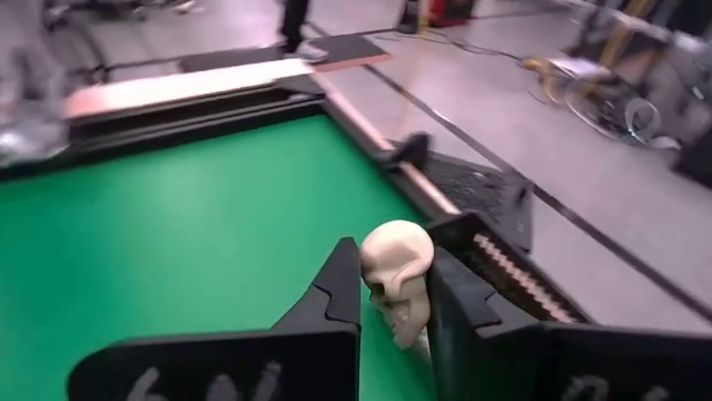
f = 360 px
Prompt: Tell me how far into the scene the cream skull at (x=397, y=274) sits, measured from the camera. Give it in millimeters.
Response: 84 millimeters

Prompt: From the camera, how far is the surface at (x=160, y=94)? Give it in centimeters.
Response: 44.0 centimeters

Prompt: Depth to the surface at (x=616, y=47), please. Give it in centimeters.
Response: 246.5 centimeters

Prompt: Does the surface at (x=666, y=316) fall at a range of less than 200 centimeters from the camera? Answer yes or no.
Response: yes

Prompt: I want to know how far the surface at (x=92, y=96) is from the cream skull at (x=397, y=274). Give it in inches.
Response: 19.3 inches

